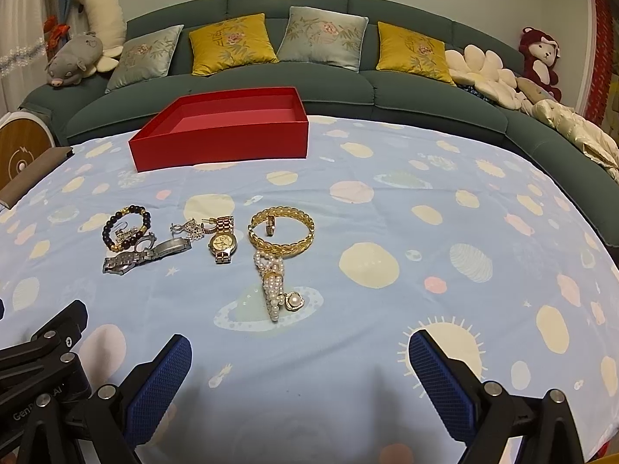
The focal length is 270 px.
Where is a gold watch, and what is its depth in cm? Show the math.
Location: (223, 243)
Edge pixels: (209, 242), (236, 238)
Size in the image = sqrt((236 - 209)^2 + (242 - 238)^2) = 27 px
Actual size ≈ 2.3 cm
Depth = focal length * actual size / size in the image = 270 * 2.3 / 27 = 23.0 cm
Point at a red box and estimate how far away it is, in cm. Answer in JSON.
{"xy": [248, 137], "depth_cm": 30.0}
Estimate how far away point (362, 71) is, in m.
1.037
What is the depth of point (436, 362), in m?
0.084
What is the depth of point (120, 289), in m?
0.183
